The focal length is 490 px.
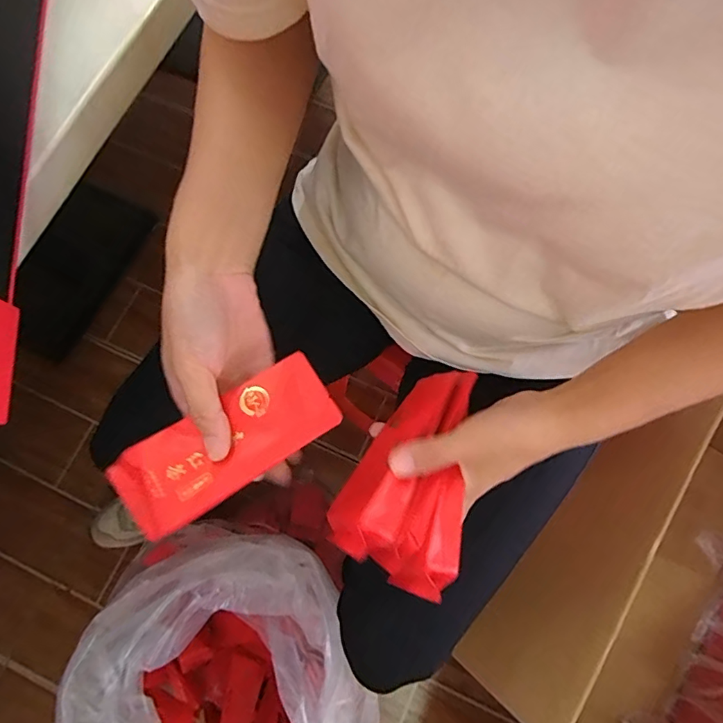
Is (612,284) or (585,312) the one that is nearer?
(612,284)

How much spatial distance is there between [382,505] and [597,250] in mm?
190

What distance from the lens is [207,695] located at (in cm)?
85.1

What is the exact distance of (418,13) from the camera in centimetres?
19.2

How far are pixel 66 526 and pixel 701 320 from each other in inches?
42.84

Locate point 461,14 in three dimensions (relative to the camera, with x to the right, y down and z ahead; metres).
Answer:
(0.038, -0.132, 0.188)

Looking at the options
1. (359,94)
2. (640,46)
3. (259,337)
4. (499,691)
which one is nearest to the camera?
(640,46)

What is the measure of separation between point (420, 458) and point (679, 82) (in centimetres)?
22.9

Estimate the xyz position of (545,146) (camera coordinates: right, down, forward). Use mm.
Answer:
(79, -92, 212)

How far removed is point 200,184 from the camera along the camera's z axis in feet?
1.03

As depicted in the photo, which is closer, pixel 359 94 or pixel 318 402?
pixel 359 94

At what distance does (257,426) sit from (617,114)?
0.25 metres

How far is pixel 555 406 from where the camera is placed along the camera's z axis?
12.95 inches

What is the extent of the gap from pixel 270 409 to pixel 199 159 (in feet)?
0.54

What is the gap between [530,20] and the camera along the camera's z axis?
0.18 meters

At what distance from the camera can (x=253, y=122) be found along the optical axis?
31.6 cm

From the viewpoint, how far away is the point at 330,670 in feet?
2.11

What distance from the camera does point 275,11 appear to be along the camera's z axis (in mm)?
267

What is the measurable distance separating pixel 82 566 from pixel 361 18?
1084 mm

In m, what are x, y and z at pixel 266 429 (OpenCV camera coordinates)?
(-0.061, 0.044, 0.316)

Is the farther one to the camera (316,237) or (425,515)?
(316,237)

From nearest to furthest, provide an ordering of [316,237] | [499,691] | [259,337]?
[259,337], [316,237], [499,691]

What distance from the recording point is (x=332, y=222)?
42.7 cm
